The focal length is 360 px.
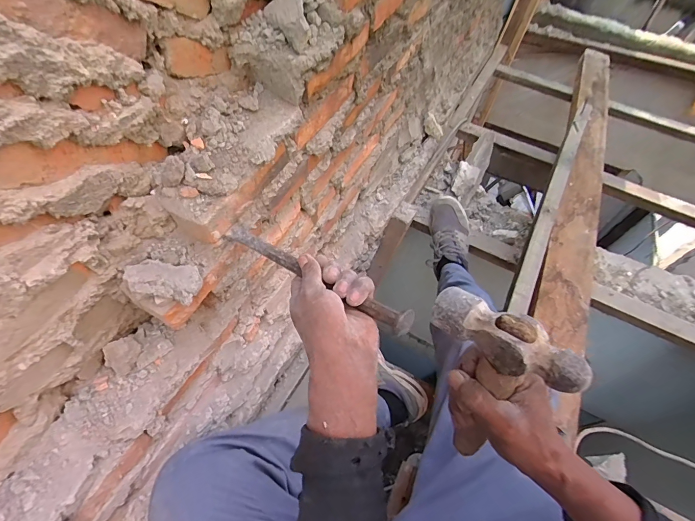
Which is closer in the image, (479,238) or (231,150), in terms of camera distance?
(231,150)

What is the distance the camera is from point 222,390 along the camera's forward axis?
63.0cm

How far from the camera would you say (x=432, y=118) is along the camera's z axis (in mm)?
1082

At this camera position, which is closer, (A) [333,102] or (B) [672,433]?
(A) [333,102]

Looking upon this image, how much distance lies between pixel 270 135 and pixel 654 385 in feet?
4.309

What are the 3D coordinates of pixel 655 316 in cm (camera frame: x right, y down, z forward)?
(82.4, 15.1, 95.7)

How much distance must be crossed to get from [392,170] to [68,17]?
776 millimetres

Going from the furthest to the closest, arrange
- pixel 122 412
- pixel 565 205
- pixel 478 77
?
pixel 478 77 → pixel 565 205 → pixel 122 412

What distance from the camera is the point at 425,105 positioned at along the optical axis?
105.5 cm

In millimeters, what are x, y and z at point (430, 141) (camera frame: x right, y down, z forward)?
(254, -361, 1089)

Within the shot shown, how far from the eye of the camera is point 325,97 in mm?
556

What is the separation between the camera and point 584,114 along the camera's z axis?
3.836ft

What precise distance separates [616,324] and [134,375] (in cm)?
119.8

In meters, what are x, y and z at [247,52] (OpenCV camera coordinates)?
(-0.129, -0.267, 0.460)

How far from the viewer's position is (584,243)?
0.928m

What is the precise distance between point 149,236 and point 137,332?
0.152m

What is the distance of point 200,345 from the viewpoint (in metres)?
0.545

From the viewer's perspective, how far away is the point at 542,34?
176.0 centimetres

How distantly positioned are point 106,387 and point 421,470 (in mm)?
460

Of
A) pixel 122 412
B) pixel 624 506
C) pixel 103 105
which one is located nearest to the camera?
pixel 624 506

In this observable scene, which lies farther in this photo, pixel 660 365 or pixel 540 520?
pixel 660 365

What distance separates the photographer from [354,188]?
844 mm

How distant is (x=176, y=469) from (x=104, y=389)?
0.468 ft
